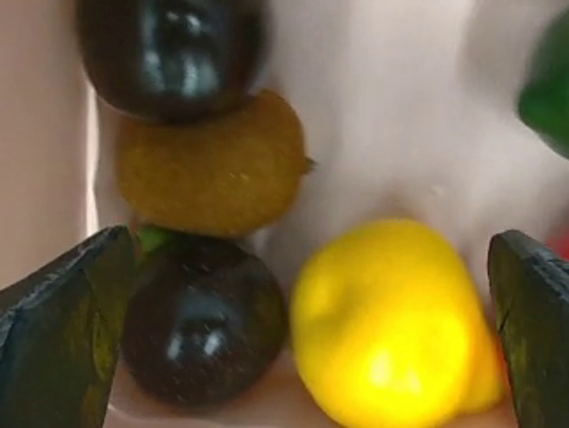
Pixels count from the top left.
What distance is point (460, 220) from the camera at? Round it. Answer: It's roughly 11 inches from the lens.
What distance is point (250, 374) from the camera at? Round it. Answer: It's roughly 10 inches from the lens.
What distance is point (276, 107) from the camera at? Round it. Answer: It's roughly 10 inches from the lens.
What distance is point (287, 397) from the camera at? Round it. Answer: It's roughly 11 inches from the lens.
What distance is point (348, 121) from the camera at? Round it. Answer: It's roughly 11 inches from the lens.
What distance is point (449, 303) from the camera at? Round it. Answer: It's roughly 9 inches from the lens.
